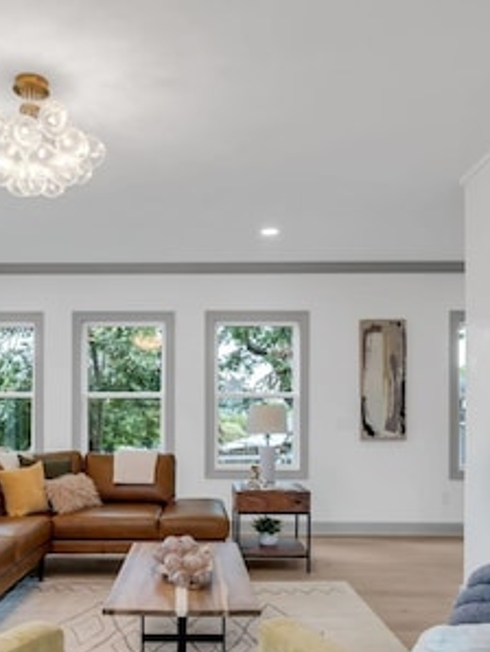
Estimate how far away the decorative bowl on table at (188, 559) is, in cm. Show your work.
Opposite edges: (157, 558), (214, 558)
Real span: about 27.1 cm
Apparent span = 214 - 157 = 57 px
Focal length: about 600 px
Distance from the camera = focal length * real span / apparent span = 600 * 27.1 / 57 = 285.3 cm
